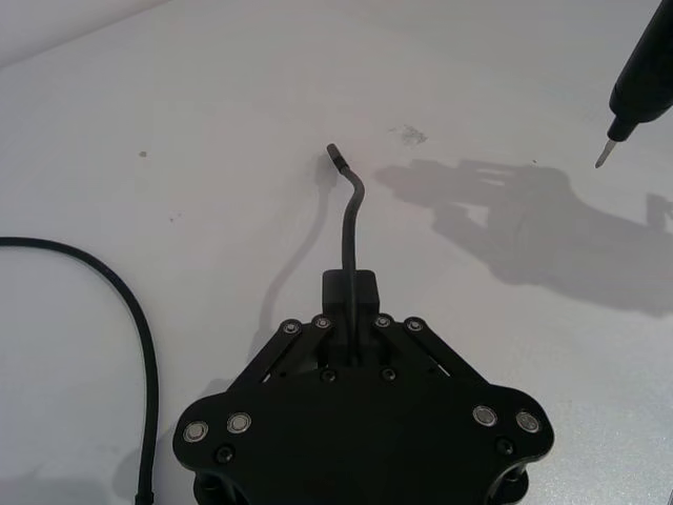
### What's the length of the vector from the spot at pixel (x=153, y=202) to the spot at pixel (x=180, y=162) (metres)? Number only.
0.037

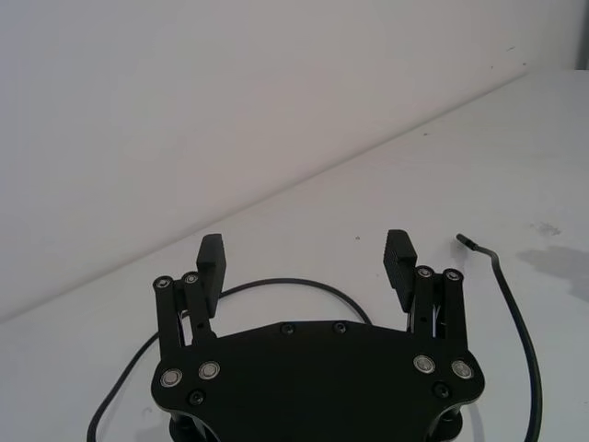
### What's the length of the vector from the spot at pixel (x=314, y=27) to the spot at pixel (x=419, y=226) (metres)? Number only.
0.306

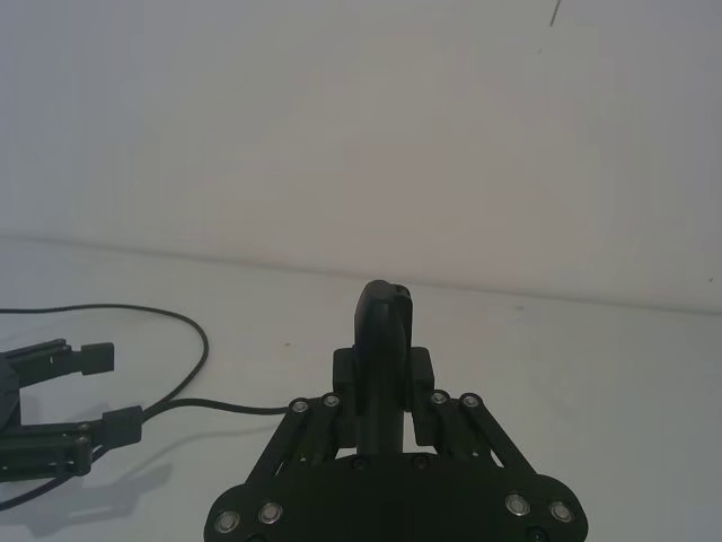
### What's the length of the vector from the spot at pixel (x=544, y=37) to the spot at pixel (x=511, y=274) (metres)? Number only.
0.277

